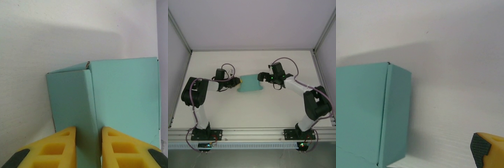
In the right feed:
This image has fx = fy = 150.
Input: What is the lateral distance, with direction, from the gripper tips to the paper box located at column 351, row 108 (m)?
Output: 0.059 meters left
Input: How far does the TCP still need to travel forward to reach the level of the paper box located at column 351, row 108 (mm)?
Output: 73 millimeters
